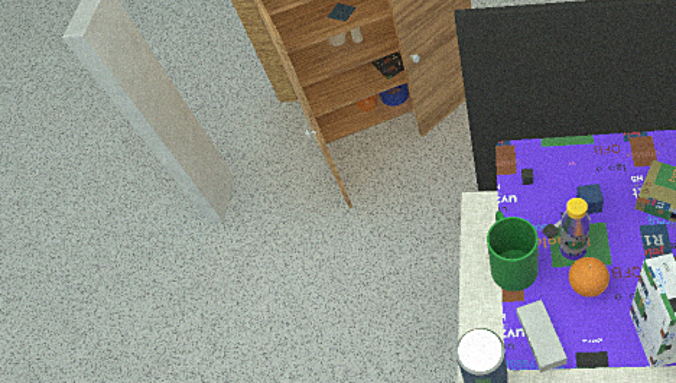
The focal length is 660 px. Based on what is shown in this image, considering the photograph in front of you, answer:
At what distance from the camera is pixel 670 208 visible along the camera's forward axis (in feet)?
3.307

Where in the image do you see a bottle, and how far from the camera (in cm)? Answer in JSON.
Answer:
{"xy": [575, 230], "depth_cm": 96.0}

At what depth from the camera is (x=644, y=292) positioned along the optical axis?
2.796 ft

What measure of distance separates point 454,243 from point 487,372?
1.325 m

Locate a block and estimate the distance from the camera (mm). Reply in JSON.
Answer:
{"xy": [540, 336], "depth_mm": 954}

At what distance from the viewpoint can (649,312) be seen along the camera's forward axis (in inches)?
33.58

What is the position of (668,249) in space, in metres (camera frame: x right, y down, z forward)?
(0.532, 0.094, 1.000)

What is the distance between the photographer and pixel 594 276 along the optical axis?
951 millimetres

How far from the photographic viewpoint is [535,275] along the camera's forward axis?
101.7cm

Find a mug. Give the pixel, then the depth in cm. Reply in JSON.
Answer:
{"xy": [513, 244], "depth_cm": 105.4}

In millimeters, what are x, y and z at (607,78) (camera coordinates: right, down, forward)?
(578, -243, 1351)

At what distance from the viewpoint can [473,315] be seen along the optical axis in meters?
1.028

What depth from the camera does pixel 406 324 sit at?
204.5cm

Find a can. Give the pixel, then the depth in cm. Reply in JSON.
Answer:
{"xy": [483, 363], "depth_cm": 85.8}

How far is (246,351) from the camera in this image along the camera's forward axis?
2.138 metres
